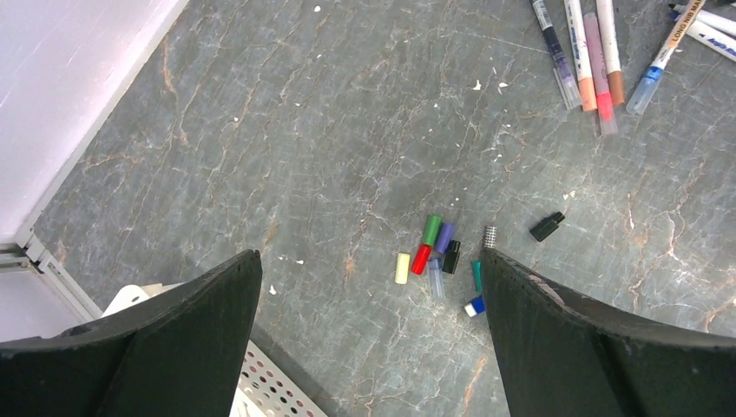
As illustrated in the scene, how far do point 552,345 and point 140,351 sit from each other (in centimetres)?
8.9

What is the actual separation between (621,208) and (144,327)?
398 mm

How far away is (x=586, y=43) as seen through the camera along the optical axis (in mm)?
357

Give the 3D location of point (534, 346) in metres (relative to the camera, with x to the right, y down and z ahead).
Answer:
(0.042, 0.036, 0.098)

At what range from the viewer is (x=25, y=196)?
0.503 meters

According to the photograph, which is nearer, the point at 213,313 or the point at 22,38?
the point at 213,313

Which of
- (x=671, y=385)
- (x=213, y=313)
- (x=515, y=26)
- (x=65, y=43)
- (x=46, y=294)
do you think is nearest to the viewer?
(x=671, y=385)

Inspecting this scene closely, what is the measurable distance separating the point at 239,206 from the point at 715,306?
0.487 meters

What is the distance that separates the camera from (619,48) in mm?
358

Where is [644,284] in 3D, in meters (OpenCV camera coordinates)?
(0.254, 0.070, 0.348)

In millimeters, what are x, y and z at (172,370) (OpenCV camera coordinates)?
(-45, 36, 83)

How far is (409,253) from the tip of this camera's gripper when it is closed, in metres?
0.251

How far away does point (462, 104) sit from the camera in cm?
38.8

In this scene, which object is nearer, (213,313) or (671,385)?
(671,385)

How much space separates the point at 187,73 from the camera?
459 millimetres

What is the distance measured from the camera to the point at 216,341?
0.347 ft

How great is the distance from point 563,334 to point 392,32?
1.285ft

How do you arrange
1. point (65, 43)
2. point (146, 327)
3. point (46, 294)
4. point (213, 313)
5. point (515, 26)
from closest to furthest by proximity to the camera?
point (146, 327)
point (213, 313)
point (515, 26)
point (65, 43)
point (46, 294)

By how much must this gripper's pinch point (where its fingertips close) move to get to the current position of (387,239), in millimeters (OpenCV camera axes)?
(17, 13, 252)

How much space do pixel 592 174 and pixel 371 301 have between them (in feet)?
0.838

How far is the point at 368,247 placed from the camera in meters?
0.406

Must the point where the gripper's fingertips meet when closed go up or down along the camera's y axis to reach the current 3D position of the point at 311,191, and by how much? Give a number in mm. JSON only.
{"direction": "up", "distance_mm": 39}

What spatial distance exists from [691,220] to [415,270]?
0.849 feet

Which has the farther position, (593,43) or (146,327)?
(593,43)

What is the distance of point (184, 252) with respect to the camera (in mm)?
454

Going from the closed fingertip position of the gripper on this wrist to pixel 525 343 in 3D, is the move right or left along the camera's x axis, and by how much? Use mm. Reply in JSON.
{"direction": "right", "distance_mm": 44}

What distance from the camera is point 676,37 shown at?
333 mm
